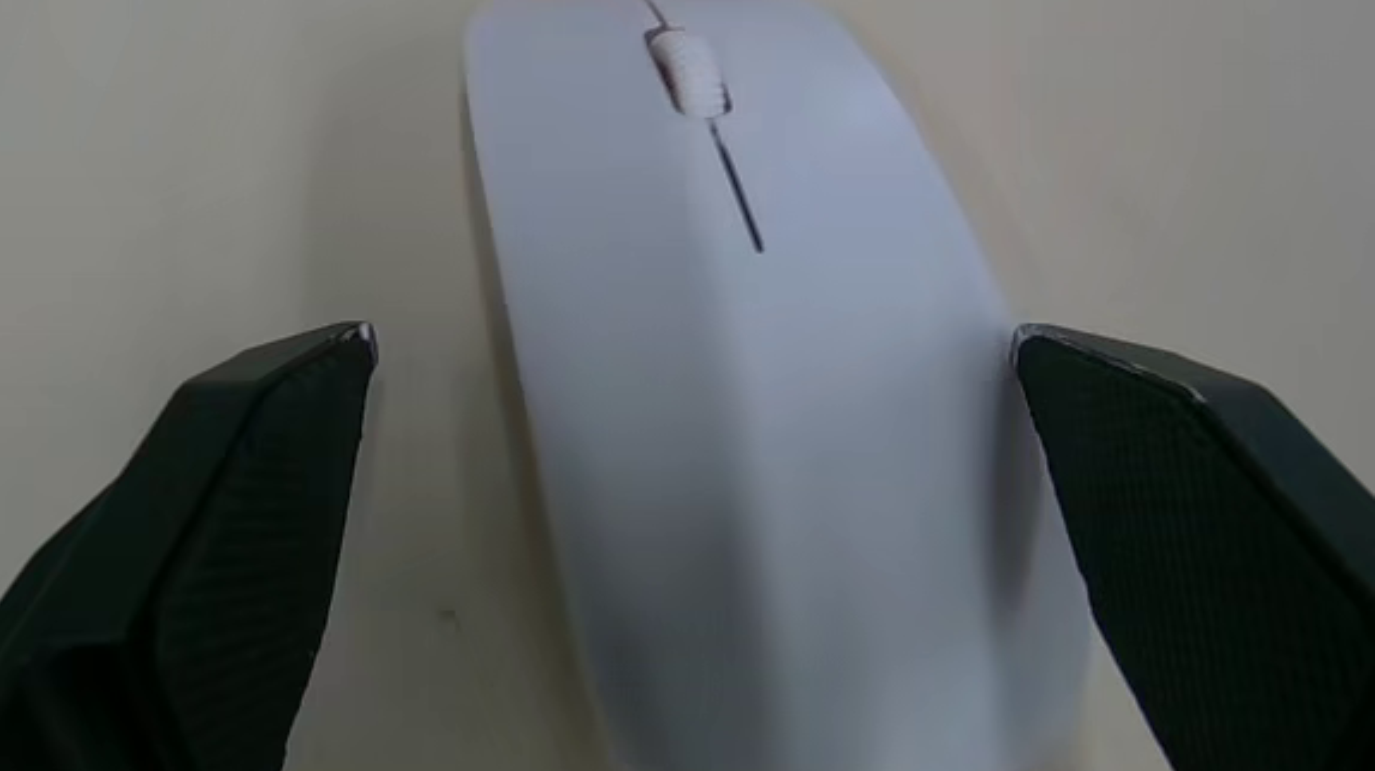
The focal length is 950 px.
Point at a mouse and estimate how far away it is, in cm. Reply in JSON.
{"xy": [765, 413], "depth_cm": 8.5}
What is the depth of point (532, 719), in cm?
8.7
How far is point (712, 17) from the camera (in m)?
0.124
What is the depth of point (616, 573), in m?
0.084
